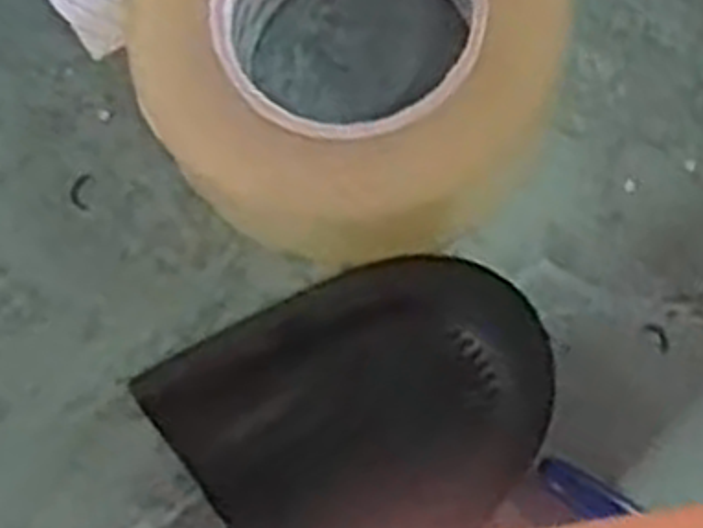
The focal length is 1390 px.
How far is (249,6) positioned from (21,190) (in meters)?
0.095

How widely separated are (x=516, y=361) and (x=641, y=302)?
0.166 feet

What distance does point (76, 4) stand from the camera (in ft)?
1.481

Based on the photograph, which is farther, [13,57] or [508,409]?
[13,57]

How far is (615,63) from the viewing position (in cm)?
44.9

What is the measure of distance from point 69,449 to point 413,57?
0.543ft

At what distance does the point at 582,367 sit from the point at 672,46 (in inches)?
4.40

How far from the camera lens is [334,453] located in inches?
15.96

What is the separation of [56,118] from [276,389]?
0.125 metres

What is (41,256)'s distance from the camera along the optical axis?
0.450m

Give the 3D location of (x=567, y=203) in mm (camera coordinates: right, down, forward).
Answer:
(68, -19, 436)

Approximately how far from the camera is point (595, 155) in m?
0.441

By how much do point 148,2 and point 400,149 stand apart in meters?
0.091

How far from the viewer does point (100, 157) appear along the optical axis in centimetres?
45.4

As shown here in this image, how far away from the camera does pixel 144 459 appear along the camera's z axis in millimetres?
428

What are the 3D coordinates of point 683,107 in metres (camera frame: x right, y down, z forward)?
(0.108, -0.051, 0.444)

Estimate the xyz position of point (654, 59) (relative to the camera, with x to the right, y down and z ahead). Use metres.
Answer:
(0.099, -0.067, 0.449)

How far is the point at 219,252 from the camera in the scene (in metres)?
0.440

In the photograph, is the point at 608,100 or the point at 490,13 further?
the point at 608,100

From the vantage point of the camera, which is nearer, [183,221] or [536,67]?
[536,67]

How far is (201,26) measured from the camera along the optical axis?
0.410m
